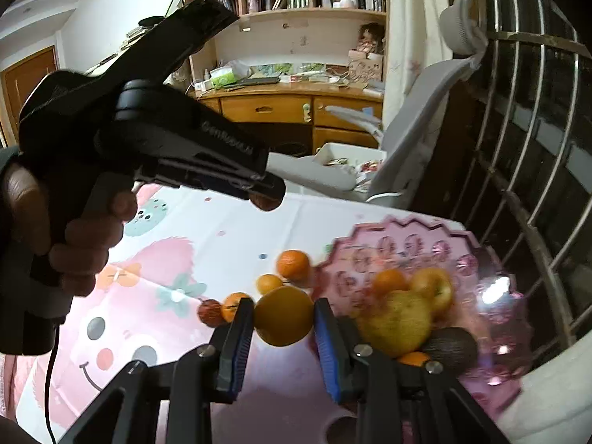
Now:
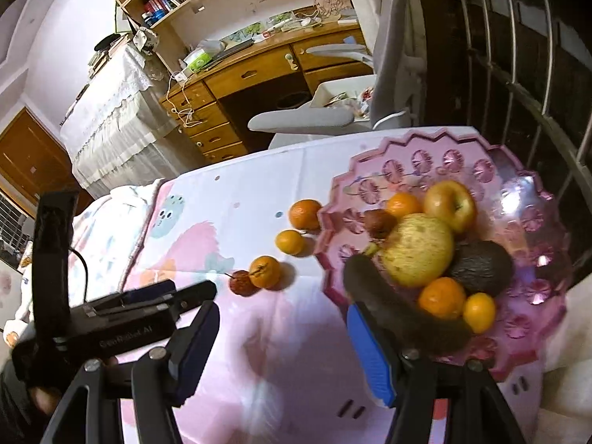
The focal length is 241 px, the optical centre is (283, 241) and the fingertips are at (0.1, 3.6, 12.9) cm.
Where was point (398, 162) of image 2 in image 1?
[393, 240]
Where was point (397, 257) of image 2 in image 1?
[380, 326]
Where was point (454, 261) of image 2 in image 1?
[428, 340]
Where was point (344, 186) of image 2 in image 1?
[342, 250]
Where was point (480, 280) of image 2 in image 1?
[450, 360]
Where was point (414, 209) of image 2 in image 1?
[401, 286]
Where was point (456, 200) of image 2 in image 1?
[438, 286]
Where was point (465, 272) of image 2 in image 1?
[436, 351]
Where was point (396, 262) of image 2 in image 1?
[379, 331]
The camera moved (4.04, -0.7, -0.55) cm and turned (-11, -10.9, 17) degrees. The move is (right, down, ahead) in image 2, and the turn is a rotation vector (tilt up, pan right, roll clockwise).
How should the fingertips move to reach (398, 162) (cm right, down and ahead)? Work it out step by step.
In image 1: (393, 240)
Lens distortion: too large to triangulate
Depth by eye ≈ 25.3 cm
Right of the camera ≈ 13.7 cm
Down from the camera ≈ -9.5 cm
Offset = (right, down, depth) - fingertips = (13.7, -9.5, 25.3) - (0.1, 3.6, 12.9) = (13.6, -13.1, 12.4) cm
Between the fingers? no
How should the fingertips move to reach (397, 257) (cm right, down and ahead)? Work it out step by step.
In image 1: (380, 326)
Lens distortion: too large to triangulate
Depth by eye ≈ 18.7 cm
Right of the camera ≈ 9.6 cm
Down from the camera ≈ 1.3 cm
Offset = (right, down, depth) - fingertips = (9.6, 1.3, 18.7) - (0.1, 3.6, 12.9) = (9.5, -2.3, 5.8) cm
Between the fingers? no
